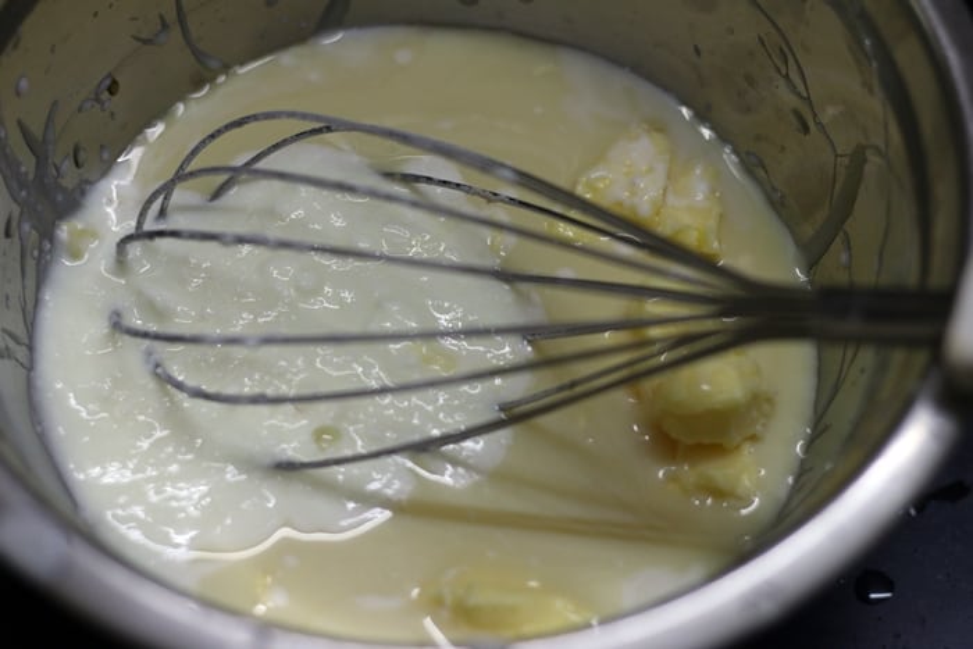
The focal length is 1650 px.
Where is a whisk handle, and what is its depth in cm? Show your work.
Pixel: (859, 314)
Opposite edges: (755, 313), (948, 316)
Size in the image = √((948 - 755)² + (316 - 313)²) = 193 px
Physical size ≈ 3.2 cm
Depth = focal length · physical size / size in the image = 1650 · 3.2 / 193 = 27.4 cm
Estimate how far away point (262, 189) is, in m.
0.379
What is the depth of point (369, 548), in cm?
33.4
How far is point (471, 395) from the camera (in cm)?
35.0
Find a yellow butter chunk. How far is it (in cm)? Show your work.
Pixel: (502, 603)
Opposite edges: (430, 592), (592, 617)
Size in the image = √((592 - 430)² + (617 - 592)²) = 164 px
Physical size ≈ 3.2 cm
Depth = focal length · physical size / size in the image = 1650 · 3.2 / 164 = 32.2 cm
